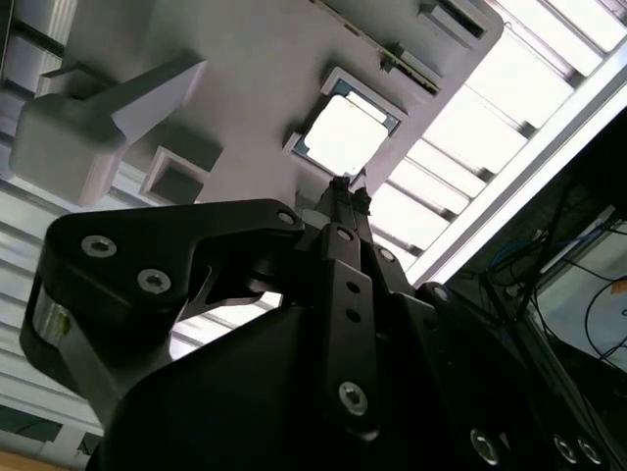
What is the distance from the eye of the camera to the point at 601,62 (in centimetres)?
24.1

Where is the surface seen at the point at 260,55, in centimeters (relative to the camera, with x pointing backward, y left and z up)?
(-23.6, 3.1, 10.9)

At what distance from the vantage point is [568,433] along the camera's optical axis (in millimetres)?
81

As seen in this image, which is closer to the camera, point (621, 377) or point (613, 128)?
point (613, 128)

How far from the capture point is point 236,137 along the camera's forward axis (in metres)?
0.264

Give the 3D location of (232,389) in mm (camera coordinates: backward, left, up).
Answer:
(-63, 13, -25)

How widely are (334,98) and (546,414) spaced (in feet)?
0.647

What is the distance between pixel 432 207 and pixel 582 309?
1.312 metres

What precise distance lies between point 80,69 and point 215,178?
104 millimetres

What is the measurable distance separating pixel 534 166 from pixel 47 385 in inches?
20.37

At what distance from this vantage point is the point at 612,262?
46.40 inches

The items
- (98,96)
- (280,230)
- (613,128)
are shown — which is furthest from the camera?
(613,128)

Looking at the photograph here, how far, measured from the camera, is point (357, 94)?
23.6 centimetres

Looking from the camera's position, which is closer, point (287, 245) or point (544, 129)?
point (287, 245)

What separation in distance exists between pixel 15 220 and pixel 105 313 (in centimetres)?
31.4

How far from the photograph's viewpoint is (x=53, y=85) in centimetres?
21.4

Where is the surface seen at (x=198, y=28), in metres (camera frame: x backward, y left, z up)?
(-0.229, 0.067, 0.121)

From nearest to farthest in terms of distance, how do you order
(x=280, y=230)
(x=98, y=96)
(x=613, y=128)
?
(x=280, y=230), (x=98, y=96), (x=613, y=128)

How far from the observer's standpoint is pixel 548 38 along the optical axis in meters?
0.234

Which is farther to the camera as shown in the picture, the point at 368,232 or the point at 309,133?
the point at 309,133

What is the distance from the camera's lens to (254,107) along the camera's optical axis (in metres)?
0.253

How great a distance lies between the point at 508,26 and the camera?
0.758 ft

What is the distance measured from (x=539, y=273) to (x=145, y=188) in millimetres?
1152
